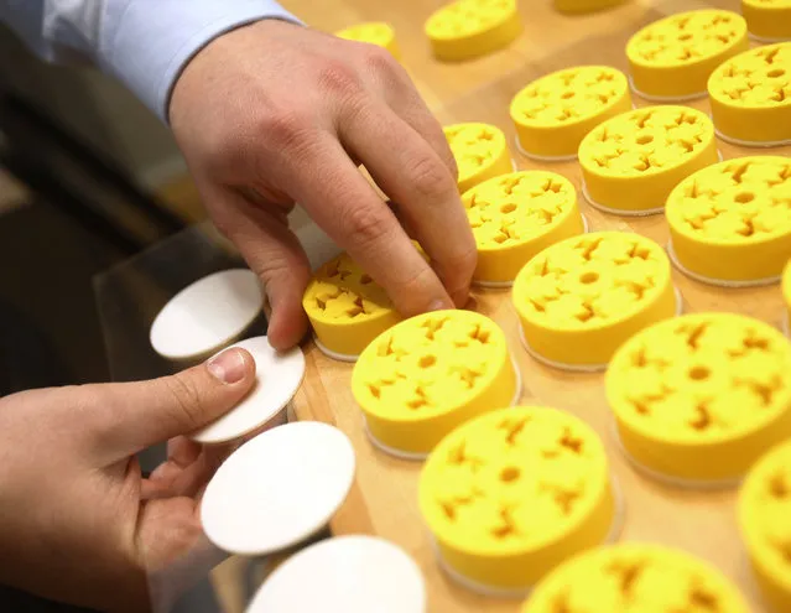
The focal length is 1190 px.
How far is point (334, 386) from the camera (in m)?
0.503
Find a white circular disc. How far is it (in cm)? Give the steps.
Position in the image: (277, 488)
Edge pixels: (208, 538), (348, 440)
Size in pixels = √((348 - 208)² + (538 - 440)²) = 171 px
Actual size ≈ 6.2 cm
Depth = focal length × actual size / size in pixels = 1190 × 6.2 / 171 = 43.1 cm
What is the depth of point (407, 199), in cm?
48.8
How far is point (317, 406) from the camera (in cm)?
49.4
